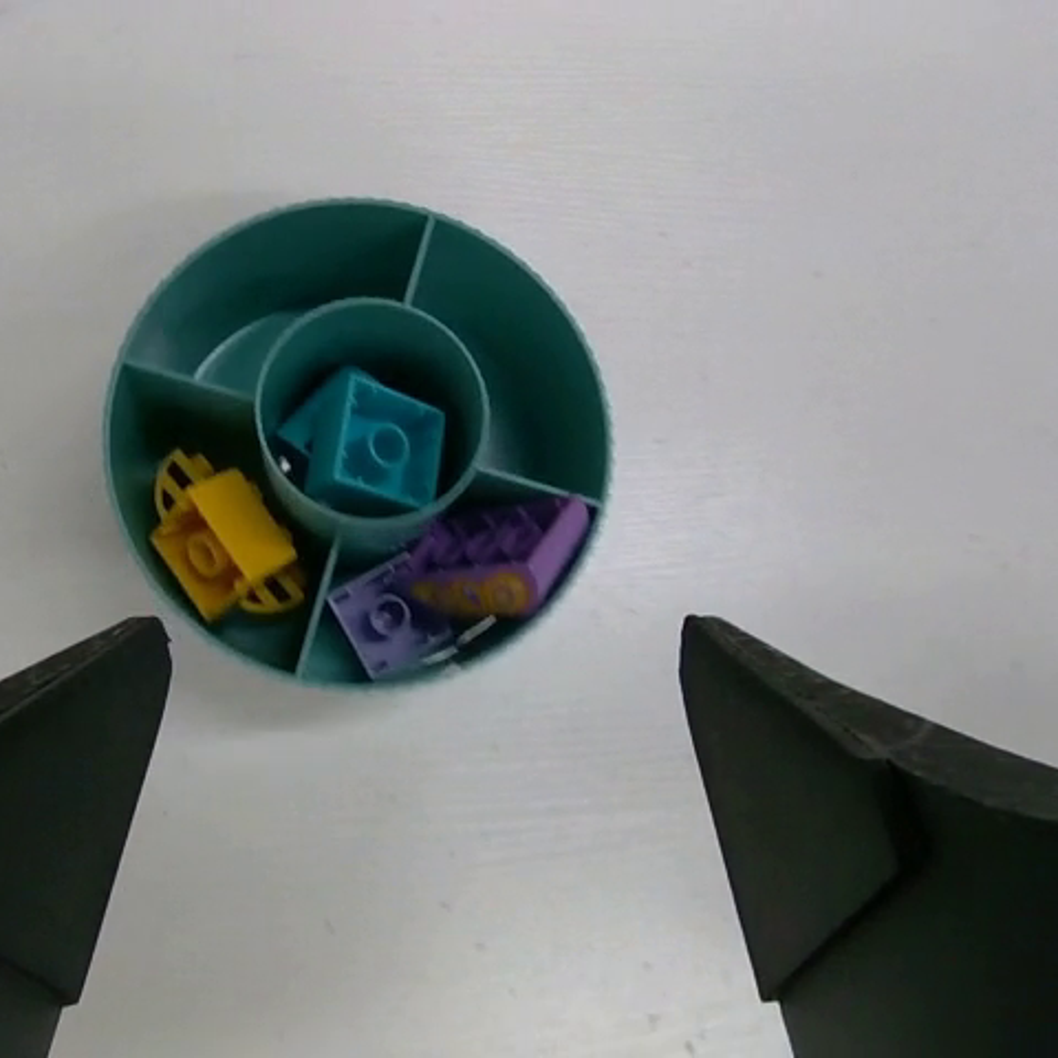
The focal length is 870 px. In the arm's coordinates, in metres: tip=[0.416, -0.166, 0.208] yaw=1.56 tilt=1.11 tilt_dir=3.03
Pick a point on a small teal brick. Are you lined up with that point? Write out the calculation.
Small teal brick: pixel (373, 463)
Where the gripper would land if lowered straight down: (357, 680)
Gap right in the picture ~ -0.002 m
Gap up in the picture ~ 0.056 m
Picture right, in the arm's axes = (cos(yaw), sin(yaw)) = (cos(1.56), sin(1.56)) = (0.011, 1.000)
Picture up, in the arm's axes = (-sin(yaw), cos(yaw)) = (-1.000, 0.011)
Move = gap right * picture right + gap up * picture up = -0.002 * (0.011, 1.000) + 0.056 * (-1.000, 0.011) = (-0.056, -0.001) m
Target = tip + move = (0.416, -0.166) + (-0.056, -0.001) = (0.360, -0.167) m
Length of the move = sqrt((-0.056)**2 + (-0.001)**2) = 0.056 m
Lined up (within 0.02 m)? 0.056 >= 0.02, so no
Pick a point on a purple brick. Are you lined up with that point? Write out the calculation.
Purple brick: pixel (497, 560)
Where the gripper would land if lowered straight down: (357, 680)
Gap right in the picture ~ 0.039 m
Gap up in the picture ~ 0.033 m
Picture right, in the arm's axes = (cos(yaw), sin(yaw)) = (cos(1.56), sin(1.56)) = (0.011, 1.000)
Picture up, in the arm's axes = (-sin(yaw), cos(yaw)) = (-1.000, 0.011)
Move = gap right * picture right + gap up * picture up = 0.039 * (0.011, 1.000) + 0.033 * (-1.000, 0.011) = (-0.033, 0.039) m
Target = tip + move = (0.416, -0.166) + (-0.033, 0.039) = (0.383, -0.127) m
Length of the move = sqrt((-0.033)**2 + 0.039**2) = 0.051 m
Lined up (within 0.02 m)? 0.051 >= 0.02, so no
